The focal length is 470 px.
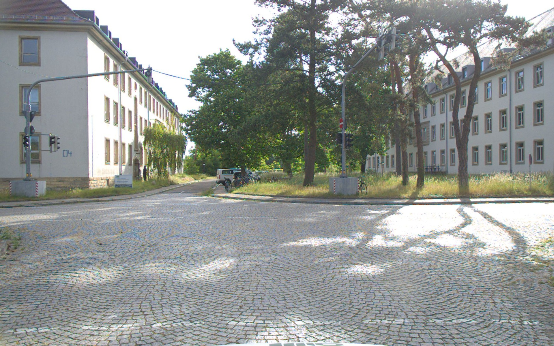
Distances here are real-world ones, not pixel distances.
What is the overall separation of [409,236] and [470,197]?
15122 mm

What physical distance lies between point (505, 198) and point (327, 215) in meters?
12.7

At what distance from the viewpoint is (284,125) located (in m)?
29.5

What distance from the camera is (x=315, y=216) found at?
15.8 metres

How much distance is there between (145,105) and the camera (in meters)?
58.8

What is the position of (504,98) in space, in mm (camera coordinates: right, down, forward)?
(24043, -7415, 50288)

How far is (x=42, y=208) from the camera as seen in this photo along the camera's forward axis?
2097 centimetres

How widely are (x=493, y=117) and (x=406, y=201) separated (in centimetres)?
3461

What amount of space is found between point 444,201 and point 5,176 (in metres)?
31.0

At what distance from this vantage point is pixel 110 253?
883 centimetres

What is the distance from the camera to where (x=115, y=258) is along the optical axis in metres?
8.32

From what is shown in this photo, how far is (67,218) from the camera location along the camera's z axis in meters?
15.6

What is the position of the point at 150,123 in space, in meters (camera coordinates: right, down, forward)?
(-17.24, -5.90, 61.43)

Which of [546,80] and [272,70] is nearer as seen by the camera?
[272,70]

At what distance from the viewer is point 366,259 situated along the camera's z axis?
26.8 feet

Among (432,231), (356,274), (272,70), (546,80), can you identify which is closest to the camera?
(356,274)

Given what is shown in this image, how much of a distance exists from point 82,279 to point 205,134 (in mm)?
38930

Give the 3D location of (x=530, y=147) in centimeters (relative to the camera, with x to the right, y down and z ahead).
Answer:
(2454, -210, 4589)

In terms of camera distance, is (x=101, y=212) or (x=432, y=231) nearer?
(x=432, y=231)

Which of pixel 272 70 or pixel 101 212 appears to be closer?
pixel 101 212

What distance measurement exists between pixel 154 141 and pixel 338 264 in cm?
4905

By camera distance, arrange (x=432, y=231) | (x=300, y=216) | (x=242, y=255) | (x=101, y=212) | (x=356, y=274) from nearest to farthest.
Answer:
(x=356, y=274)
(x=242, y=255)
(x=432, y=231)
(x=300, y=216)
(x=101, y=212)

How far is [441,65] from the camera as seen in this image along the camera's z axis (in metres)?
23.4
